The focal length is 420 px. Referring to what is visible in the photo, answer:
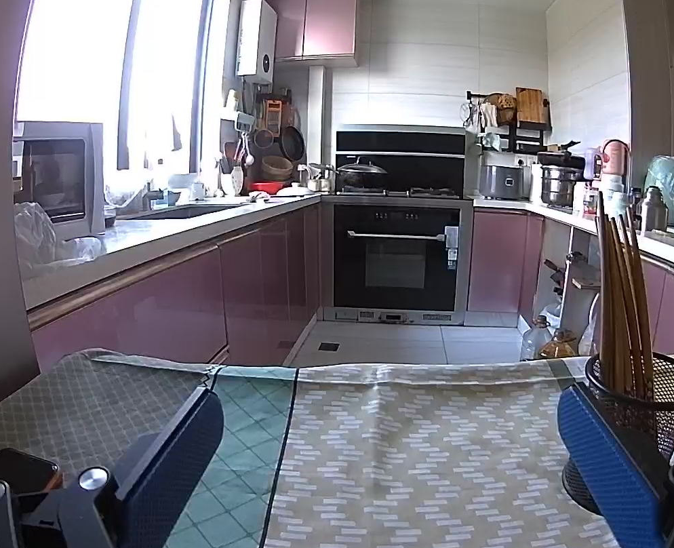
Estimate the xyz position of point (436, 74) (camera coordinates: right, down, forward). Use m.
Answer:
(0.688, -1.454, 2.727)

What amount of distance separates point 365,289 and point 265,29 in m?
1.829

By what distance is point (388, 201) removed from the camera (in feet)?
7.977

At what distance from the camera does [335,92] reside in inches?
112.94

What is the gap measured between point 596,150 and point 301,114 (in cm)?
202.8

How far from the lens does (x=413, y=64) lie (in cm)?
273.5

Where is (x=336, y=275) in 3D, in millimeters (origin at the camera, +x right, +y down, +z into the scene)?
(-2, 6, 2593)

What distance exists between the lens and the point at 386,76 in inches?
109.74

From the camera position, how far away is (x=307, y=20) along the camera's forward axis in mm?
2515

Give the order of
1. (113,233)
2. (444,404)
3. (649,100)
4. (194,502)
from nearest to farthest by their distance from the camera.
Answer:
(194,502), (444,404), (113,233), (649,100)

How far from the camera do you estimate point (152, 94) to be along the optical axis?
181.3 centimetres

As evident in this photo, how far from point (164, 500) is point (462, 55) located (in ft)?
10.507

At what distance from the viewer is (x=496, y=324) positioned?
2.507 metres

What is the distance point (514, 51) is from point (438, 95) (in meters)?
0.707

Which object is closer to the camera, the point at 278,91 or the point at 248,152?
the point at 248,152

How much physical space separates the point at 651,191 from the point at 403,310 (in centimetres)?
167.8

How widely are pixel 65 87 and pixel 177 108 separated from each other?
95.5cm

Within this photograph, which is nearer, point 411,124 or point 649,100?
point 649,100

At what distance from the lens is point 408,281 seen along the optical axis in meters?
2.540

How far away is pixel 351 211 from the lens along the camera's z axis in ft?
8.159

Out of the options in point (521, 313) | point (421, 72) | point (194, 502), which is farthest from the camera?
point (421, 72)

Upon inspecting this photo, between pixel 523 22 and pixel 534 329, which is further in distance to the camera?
pixel 523 22

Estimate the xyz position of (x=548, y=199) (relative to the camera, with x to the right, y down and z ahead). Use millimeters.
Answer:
(1170, -418, 2088)
